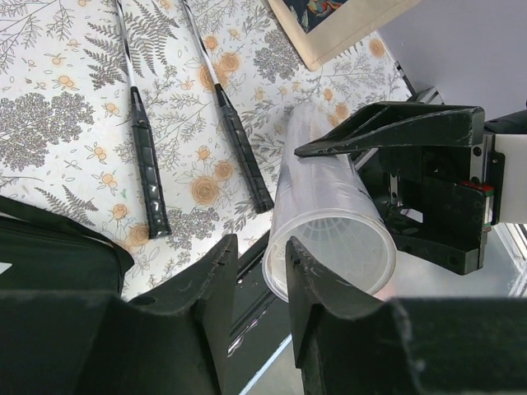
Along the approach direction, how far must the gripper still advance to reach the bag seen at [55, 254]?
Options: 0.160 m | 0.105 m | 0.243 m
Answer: 0.105 m
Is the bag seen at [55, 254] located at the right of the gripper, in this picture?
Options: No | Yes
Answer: No
